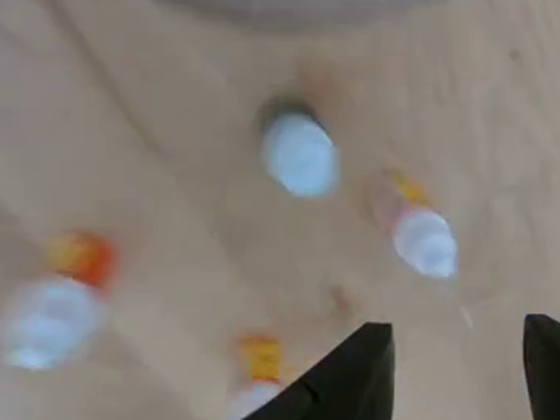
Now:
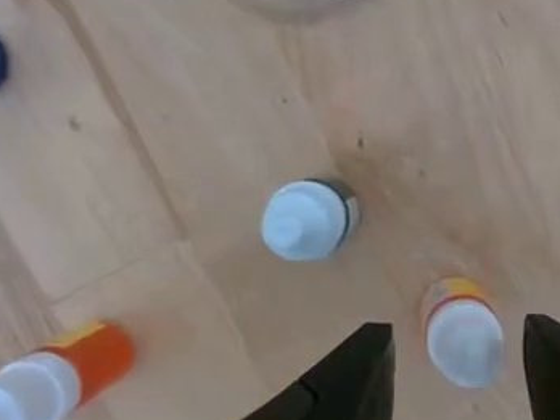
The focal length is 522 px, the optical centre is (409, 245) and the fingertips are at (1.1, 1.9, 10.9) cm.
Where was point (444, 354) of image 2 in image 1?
[415, 255]
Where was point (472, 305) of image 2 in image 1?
[430, 215]
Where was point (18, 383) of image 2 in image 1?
[60, 309]
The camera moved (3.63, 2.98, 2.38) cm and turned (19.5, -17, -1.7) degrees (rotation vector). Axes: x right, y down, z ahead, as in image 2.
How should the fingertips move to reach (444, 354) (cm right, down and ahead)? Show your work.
Match in image 1: (415, 255)
Lens distortion: small
Corrected for the turn = (415, 255) rotated by (-19.5, 17, 1.7) degrees = (580, 451)
Disparity in x = 580 − 444 = 136 px
Pixels from centre = 580 − 409 = 171 px
Depth = (focal length × move right − pixels from centre × move ahead) ÷ disparity = (522 × 3.63 − 171 × 2.38) ÷ 136 = (1894.86 − 406.98) ÷ 136 = 1487.88 ÷ 136 = 10.9 cm
Right of the camera = (x − centre x) × depth ÷ focal length = (444 − 409) × 10.9 ÷ 522 = 0.7 cm
Down from the camera = (y − centre y) × depth ÷ focal length = (354 − 245) × 10.9 ÷ 522 = 2.3 cm
From the fingertips = (right, down, depth) − fingertips = (0.7, 2.3, 10.9) − (1.1, 1.9, 10.9) = (-0.4, 0.4, 0.0) cm
Would the fingertips close on that exact spot? yes
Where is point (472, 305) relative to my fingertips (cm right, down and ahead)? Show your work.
Match in image 1: (430, 215)
Lens distortion: small
Corrected for the turn = (430, 215) rotated by (-19.5, 17, 1.7) degrees = (596, 405)
Disparity in x = 596 − 472 = 124 px
Pixels from centre = 596 − 409 = 187 px
Depth = (focal length × move right − pixels from centre × move ahead) ÷ disparity = (522 × 3.63 − 187 × 2.38) ÷ 124 = (1894.86 − 445.06) ÷ 124 = 1449.8 ÷ 124 = 11.7 cm
Right of the camera = (x − centre x) × depth ÷ focal length = (472 − 409) × 11.7 ÷ 522 = 1.4 cm
Down from the camera = (y − centre y) × depth ÷ focal length = (305 − 245) × 11.7 ÷ 522 = 1.3 cm
From the fingertips = (right, down, depth) − fingertips = (1.4, 1.3, 11.7) − (1.1, 1.9, 10.9) = (0.3, -0.6, 0.8) cm
Would the fingertips close on that exact spot? maybe
